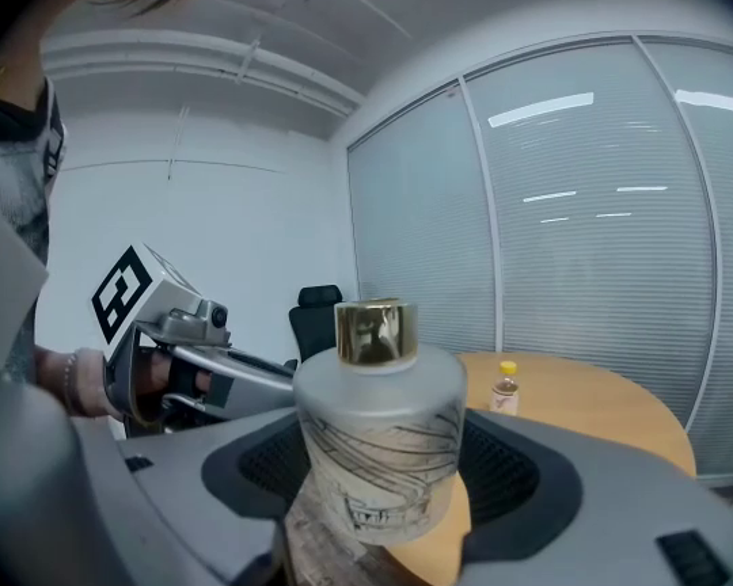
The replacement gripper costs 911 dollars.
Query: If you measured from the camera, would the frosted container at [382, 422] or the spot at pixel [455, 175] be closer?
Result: frosted container at [382, 422]
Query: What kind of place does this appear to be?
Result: An office or meeting room
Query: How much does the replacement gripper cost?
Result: 911 dollars
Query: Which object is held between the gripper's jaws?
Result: The frosted bottle with the shiny gold cap
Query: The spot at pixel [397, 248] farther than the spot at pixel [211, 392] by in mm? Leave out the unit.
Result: 1233
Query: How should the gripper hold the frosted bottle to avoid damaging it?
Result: Gently but firmly, around its body
